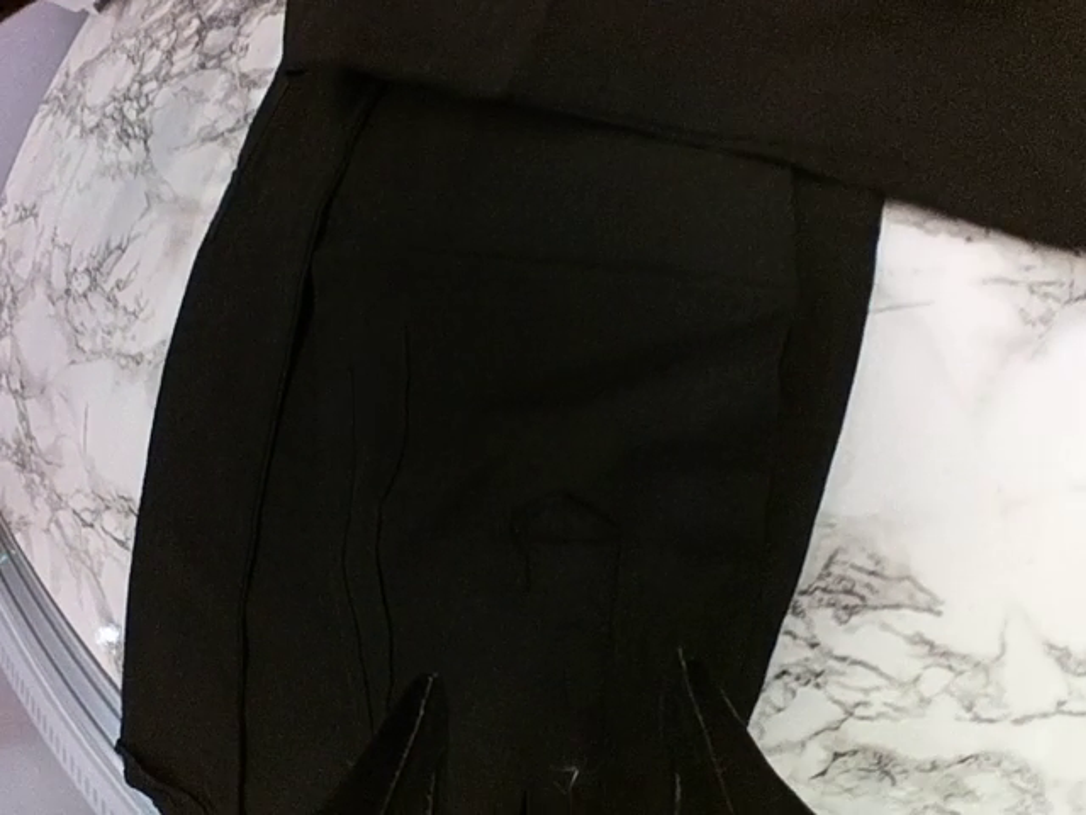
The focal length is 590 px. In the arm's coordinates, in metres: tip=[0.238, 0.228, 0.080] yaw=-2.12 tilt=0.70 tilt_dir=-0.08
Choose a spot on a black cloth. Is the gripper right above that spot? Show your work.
Black cloth: at (515, 347)
Spot straight below the gripper: (613, 625)
Gap right in the picture ≈ -0.029 m
Gap up in the picture ≈ 0.081 m
Picture right, in the arm's axes = (cos(yaw), sin(yaw)) = (cos(-2.12), sin(-2.12)) = (-0.522, -0.853)
Picture up, in the arm's axes = (-sin(yaw), cos(yaw)) = (0.853, -0.522)
Move = gap right × picture right + gap up × picture up = -0.029 × (-0.522, -0.853) + 0.081 × (0.853, -0.522) = (0.084, -0.018) m
New position = tip + move = (0.238, 0.228) + (0.084, -0.018) = (0.322, 0.210) m
Length of the move = √(0.084² + (-0.018)²) = 0.086 m
Lined up (within 0.02 m)? 0.086 ≥ 0.02, so no
